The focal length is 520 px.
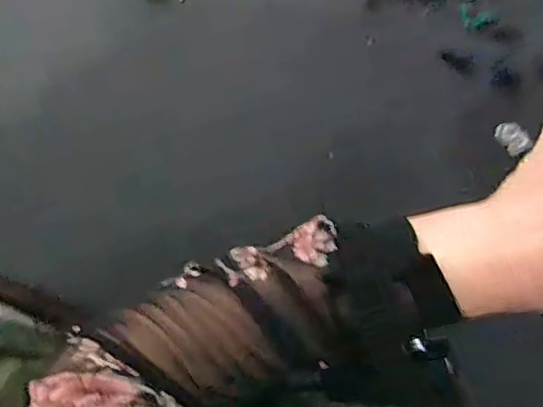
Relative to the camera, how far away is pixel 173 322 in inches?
10.29

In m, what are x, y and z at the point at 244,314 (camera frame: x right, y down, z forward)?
(-0.015, 0.054, 0.262)

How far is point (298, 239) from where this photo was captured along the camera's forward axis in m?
0.291

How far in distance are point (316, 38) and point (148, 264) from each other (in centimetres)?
27.1

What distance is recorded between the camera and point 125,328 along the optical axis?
0.263 metres

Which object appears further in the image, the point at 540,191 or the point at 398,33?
the point at 398,33

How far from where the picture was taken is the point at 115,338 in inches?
10.15

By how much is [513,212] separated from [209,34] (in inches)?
12.73

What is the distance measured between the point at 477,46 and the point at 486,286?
0.301 metres

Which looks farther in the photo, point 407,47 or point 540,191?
point 407,47

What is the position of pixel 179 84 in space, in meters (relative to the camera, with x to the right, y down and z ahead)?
(-0.092, -0.117, 0.498)

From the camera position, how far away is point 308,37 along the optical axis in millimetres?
493

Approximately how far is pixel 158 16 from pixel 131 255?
233mm

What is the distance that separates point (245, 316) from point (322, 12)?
33.9 cm

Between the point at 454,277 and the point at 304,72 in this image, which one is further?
the point at 304,72

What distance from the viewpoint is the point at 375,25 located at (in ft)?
1.615

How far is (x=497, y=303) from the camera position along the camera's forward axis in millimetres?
261

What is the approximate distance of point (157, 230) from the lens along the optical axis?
509 mm

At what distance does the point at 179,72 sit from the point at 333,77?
0.479 ft

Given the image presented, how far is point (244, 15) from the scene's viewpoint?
49.1 centimetres

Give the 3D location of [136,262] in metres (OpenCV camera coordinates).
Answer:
(-0.134, 0.057, 0.505)
